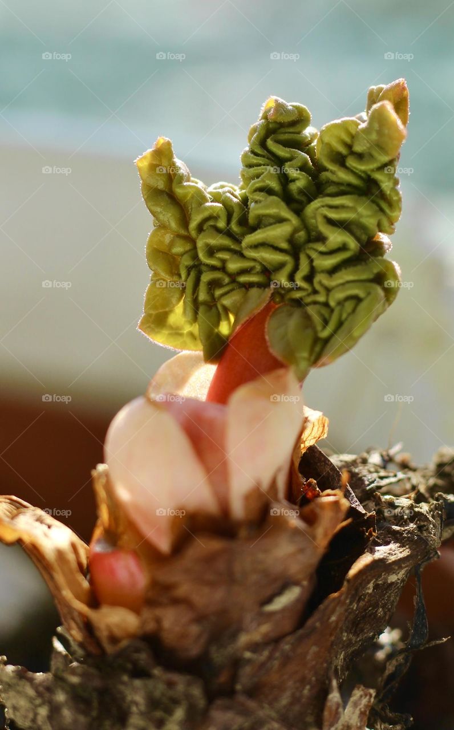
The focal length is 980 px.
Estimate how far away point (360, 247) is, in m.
0.21
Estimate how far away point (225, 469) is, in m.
0.19
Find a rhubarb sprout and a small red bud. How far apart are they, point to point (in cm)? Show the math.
Rhubarb sprout: pixel (279, 235), depth ≈ 20.7 cm
Small red bud: pixel (117, 576), depth ≈ 18.9 cm
Offset across the image ≈ 7.5 cm
Depth offset = 20.7 - 18.9 = 1.8 cm
Straight-line distance = √(offset across the image² + depth offset²) = √(7.5² + 1.8²) = 7.7 cm
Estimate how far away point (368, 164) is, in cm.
20.2
